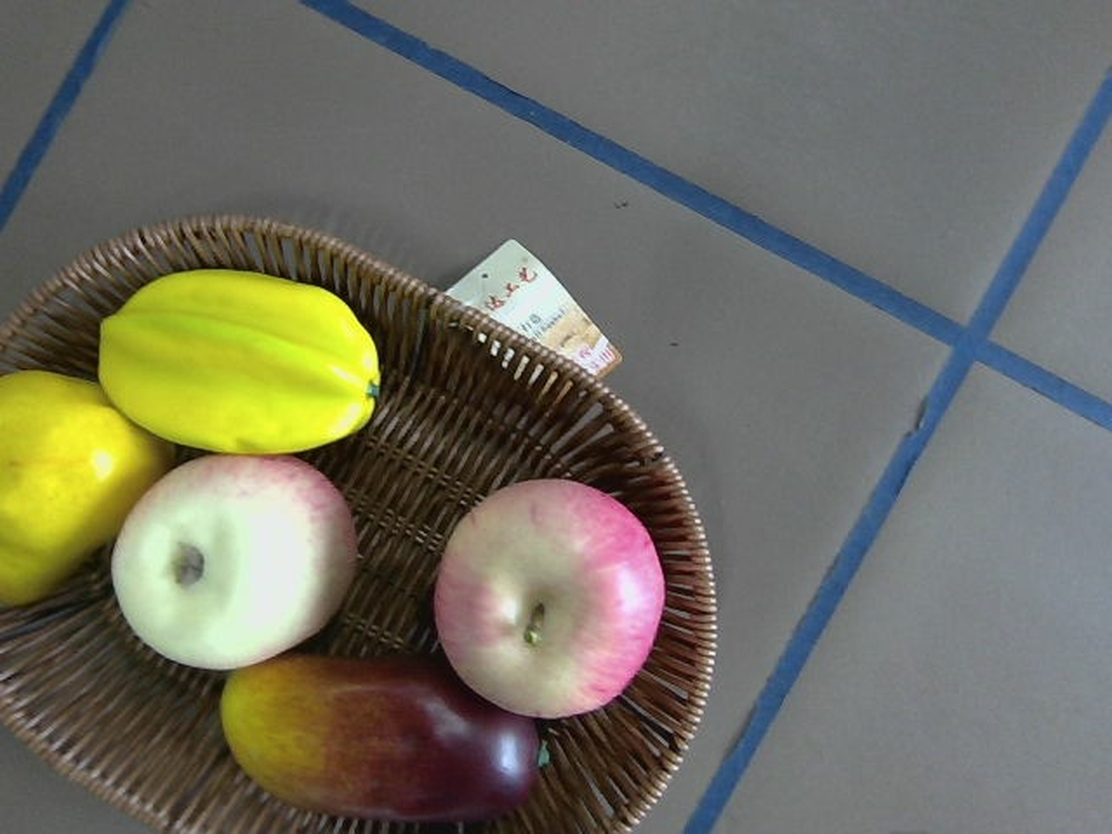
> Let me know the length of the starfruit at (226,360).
Somewhere around 10.0 centimetres.
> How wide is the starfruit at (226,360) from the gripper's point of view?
Somewhere near 6.8 centimetres.
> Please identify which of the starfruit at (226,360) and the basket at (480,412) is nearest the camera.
The starfruit, it seems.
